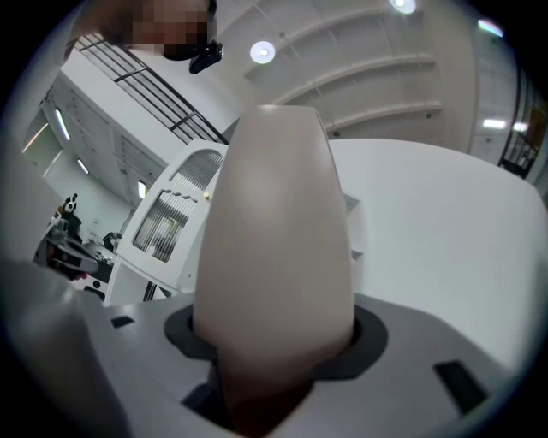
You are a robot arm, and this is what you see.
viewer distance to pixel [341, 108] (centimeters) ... 310.7
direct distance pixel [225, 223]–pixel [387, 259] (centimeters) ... 77.0
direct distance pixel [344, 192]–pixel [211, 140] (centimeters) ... 265.2
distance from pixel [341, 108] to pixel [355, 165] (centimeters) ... 398.3
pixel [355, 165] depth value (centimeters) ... 102.8
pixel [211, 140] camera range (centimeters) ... 218.4
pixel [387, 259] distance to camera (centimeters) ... 51.3
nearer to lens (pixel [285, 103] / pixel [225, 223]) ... pixel [225, 223]
